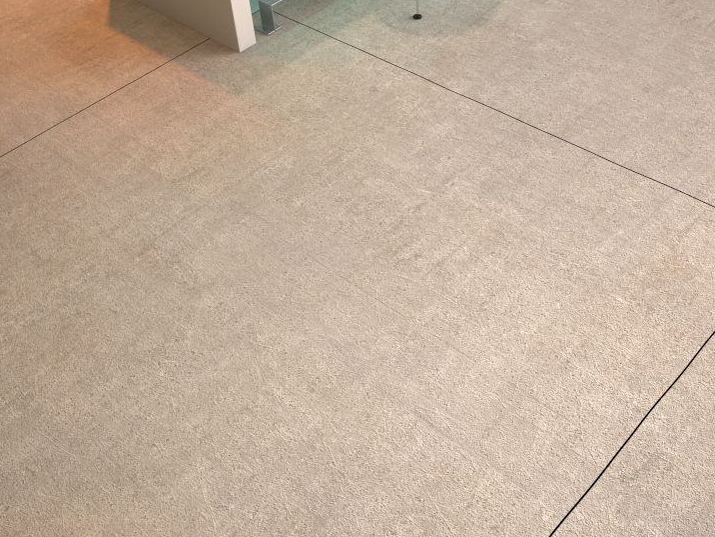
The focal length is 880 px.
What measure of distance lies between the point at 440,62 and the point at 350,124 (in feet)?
1.46

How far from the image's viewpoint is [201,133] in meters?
2.78

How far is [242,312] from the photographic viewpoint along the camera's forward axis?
2.24 metres

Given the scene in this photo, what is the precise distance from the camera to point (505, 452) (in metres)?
1.92

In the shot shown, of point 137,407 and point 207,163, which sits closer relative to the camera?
point 137,407

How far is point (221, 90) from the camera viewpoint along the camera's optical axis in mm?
2935

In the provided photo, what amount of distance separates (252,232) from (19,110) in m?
1.08

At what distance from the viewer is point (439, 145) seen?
2656 millimetres

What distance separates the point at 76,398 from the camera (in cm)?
209

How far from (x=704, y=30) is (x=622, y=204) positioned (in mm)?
968

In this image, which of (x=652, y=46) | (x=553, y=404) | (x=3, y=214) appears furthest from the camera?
(x=652, y=46)

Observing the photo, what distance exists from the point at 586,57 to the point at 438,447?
62.4 inches

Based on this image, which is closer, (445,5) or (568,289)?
(568,289)

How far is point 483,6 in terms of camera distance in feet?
10.5

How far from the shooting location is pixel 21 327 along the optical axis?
2254 mm

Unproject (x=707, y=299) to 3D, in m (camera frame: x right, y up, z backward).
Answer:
(0.85, -0.07, -2.18)

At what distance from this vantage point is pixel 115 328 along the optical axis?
2.23 metres

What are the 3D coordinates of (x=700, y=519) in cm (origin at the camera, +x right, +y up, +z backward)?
(67, -49, -180)

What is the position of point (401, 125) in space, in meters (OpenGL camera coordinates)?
(0.14, 0.45, -2.74)

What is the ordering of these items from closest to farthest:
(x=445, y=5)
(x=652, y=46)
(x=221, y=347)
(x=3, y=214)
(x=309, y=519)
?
(x=309, y=519) → (x=221, y=347) → (x=3, y=214) → (x=652, y=46) → (x=445, y=5)

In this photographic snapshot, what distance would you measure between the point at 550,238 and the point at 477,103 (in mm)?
634

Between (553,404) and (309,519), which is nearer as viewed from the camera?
(309,519)

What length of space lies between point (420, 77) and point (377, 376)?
1.23 metres
